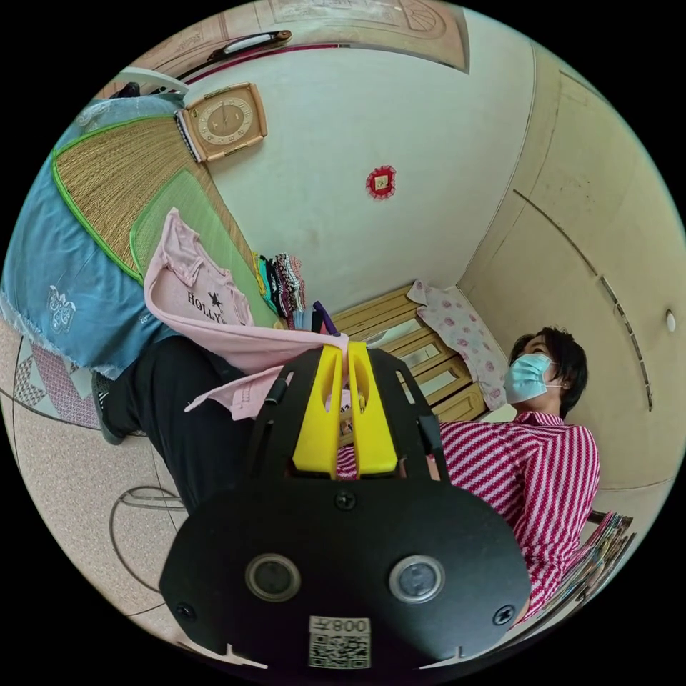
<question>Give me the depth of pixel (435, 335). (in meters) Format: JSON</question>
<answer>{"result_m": 2.16}</answer>
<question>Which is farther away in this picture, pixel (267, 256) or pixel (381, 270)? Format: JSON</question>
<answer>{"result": "pixel (381, 270)"}</answer>
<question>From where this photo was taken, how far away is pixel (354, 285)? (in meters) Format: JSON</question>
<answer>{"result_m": 2.06}</answer>
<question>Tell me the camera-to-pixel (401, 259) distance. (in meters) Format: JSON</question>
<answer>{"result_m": 1.97}</answer>
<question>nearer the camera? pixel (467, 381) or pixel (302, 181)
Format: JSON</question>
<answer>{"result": "pixel (302, 181)"}</answer>
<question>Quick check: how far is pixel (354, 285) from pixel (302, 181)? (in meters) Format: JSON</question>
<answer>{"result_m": 1.22}</answer>
